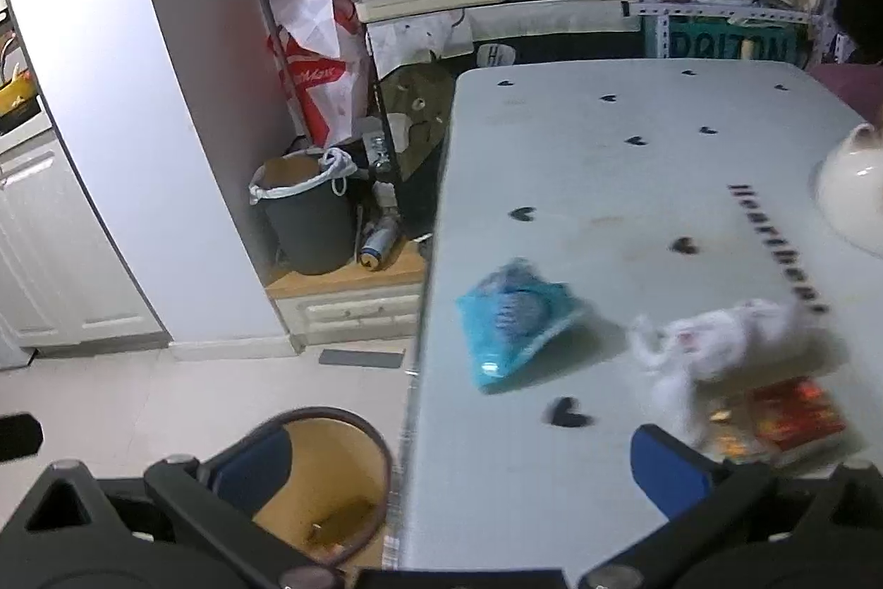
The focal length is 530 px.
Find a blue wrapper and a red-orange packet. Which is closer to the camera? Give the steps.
Blue wrapper: pixel (515, 326), depth ~ 38.0 cm
Red-orange packet: pixel (786, 417), depth ~ 29.6 cm
Comparison: 29.6 < 38.0
Answer: red-orange packet
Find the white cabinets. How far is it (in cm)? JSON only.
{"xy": [42, 248], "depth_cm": 127.5}
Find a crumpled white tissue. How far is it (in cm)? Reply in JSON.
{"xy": [716, 347], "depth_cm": 32.9}
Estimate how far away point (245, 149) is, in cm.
125.9
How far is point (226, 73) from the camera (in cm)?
115.3
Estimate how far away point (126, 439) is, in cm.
133.0
